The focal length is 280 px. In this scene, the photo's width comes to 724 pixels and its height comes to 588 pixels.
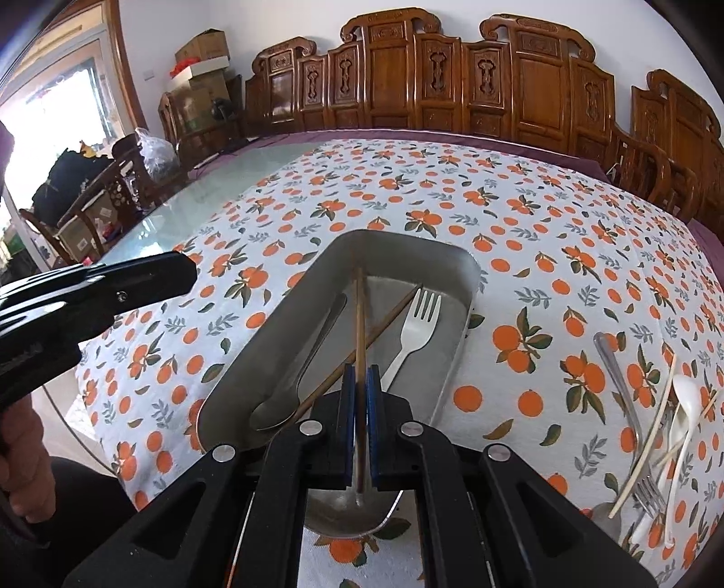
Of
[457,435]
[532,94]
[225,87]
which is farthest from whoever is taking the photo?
[225,87]

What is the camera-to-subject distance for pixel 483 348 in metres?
0.204

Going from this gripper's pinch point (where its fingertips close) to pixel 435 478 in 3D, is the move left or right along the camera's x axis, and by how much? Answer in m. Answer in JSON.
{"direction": "right", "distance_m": 0.018}

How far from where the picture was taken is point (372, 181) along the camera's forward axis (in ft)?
1.431

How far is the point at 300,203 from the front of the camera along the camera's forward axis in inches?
16.47

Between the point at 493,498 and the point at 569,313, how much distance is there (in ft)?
0.758

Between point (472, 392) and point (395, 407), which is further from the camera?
point (472, 392)

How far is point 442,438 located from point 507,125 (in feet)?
4.227

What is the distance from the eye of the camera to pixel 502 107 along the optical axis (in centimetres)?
84.8

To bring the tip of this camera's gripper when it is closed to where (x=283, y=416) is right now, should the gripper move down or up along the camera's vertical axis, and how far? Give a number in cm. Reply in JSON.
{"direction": "down", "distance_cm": 4.4}

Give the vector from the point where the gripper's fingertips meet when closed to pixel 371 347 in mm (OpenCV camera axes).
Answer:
(7, -4, 89)

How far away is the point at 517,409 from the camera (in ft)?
0.543

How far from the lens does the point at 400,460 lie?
0.231ft

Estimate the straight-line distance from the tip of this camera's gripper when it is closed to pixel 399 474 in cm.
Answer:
6.4

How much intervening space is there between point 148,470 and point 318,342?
0.661ft

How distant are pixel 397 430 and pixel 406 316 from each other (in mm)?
159

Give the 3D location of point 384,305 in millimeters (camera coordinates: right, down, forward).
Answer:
(21, 0, 245)

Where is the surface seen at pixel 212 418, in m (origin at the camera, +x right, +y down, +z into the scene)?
(-0.091, 0.070, 0.145)

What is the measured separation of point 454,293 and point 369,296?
0.250 feet

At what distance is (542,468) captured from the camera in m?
0.132

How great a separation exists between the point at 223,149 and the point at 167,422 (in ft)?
5.958

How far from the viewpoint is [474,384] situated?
186 mm

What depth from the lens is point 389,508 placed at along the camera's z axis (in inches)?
5.36

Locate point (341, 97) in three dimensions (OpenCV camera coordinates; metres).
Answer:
(-0.098, -1.092, 1.171)

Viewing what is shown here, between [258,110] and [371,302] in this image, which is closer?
[371,302]

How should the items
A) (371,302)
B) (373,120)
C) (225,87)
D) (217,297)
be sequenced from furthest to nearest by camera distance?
1. (225,87)
2. (373,120)
3. (217,297)
4. (371,302)
